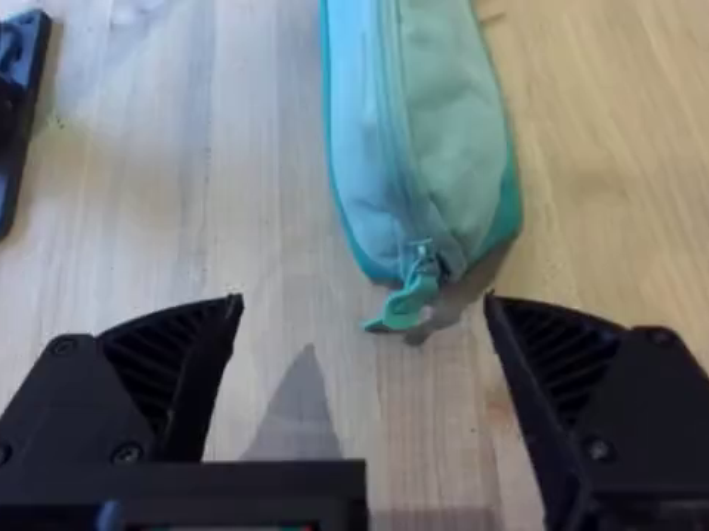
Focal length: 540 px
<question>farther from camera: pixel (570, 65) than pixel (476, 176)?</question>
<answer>Yes.</answer>
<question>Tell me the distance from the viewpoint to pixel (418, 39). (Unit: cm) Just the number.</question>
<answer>19.2</answer>
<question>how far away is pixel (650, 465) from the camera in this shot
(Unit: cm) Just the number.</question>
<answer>10.3</answer>
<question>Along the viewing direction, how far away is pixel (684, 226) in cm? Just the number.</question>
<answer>22.4</answer>
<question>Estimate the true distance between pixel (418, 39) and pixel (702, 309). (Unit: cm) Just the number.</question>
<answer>15.1</answer>
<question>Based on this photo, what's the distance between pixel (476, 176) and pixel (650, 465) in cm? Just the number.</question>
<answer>12.5</answer>
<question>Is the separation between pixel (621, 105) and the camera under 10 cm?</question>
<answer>No.</answer>
